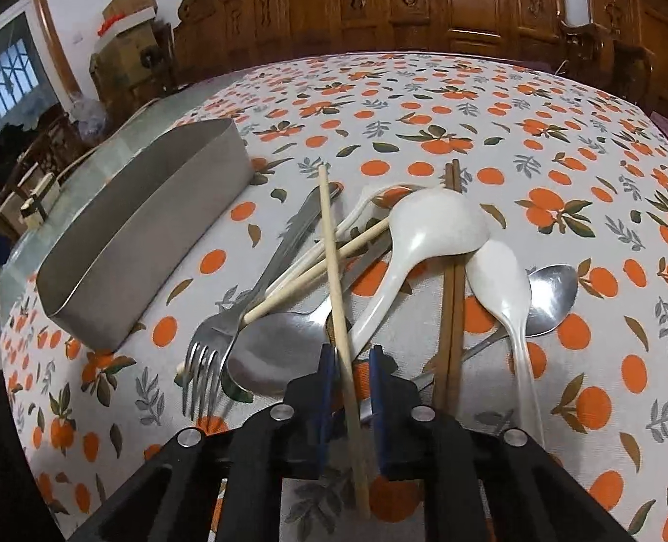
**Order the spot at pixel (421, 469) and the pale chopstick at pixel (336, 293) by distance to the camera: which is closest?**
the spot at pixel (421, 469)

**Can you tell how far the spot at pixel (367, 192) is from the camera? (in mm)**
roughly 200 mm

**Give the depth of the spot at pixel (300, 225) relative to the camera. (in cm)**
roughly 19.4 cm

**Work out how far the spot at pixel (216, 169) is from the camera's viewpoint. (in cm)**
roughly 20.7 cm

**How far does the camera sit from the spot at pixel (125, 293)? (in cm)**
roughly 16.3 cm

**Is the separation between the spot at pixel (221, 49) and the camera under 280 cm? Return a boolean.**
true

